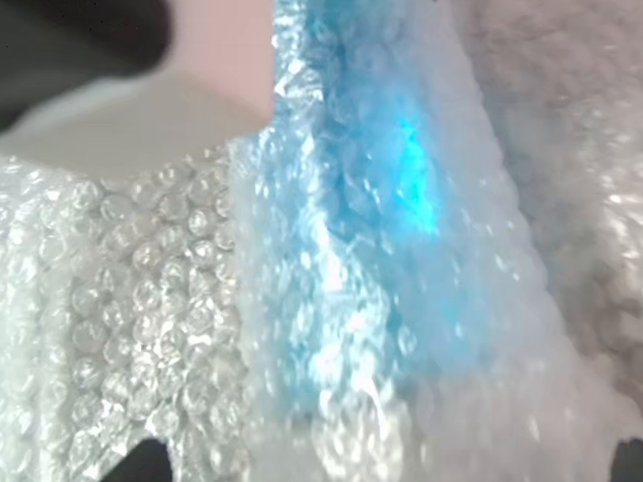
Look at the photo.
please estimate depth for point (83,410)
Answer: 9.0 inches
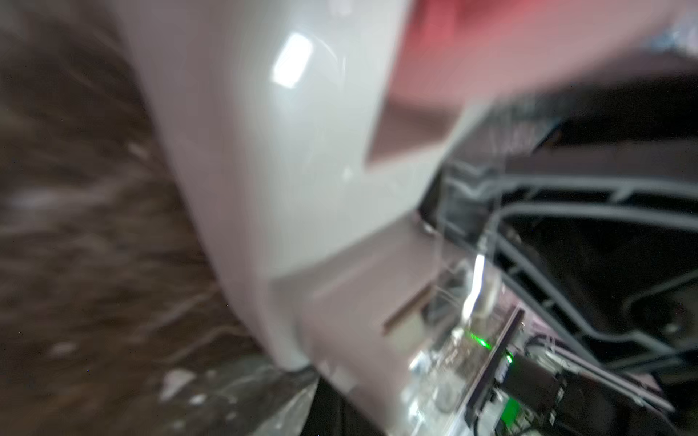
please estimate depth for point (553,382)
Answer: 13.5 inches
